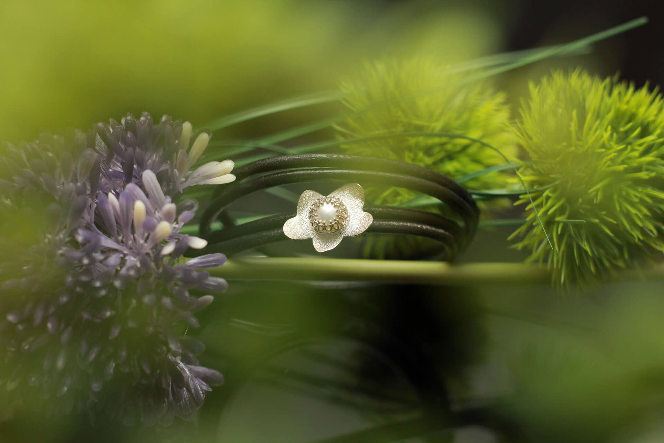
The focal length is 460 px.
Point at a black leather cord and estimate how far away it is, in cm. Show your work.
Pixel: (349, 174)
Endpoints: (214, 200), (475, 204)
Apparent size = sqrt((475 - 214)**2 + (204 - 200)**2) = 261 px
Real size ~ 6.2 cm
Depth = focal length * real size / apparent size = 460 * 6.2 / 261 = 10.9 cm
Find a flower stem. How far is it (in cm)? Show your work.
Pixel: (381, 270)
Endpoints: (209, 270), (549, 276)
Apparent size = sqrt((549 - 209)**2 + (276 - 270)**2) = 340 px
Real size ~ 8.8 cm
Depth = focal length * real size / apparent size = 460 * 8.8 / 340 = 11.9 cm
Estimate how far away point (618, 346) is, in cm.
14.9
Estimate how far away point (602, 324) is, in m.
0.16
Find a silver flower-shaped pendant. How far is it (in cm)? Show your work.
Pixel: (329, 217)
Endpoints: (283, 232), (364, 205)
Apparent size = sqrt((364 - 283)**2 + (232 - 205)**2) = 85 px
Real size ~ 2.0 cm
Depth = focal length * real size / apparent size = 460 * 2.0 / 85 = 10.8 cm
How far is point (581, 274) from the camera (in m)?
0.12
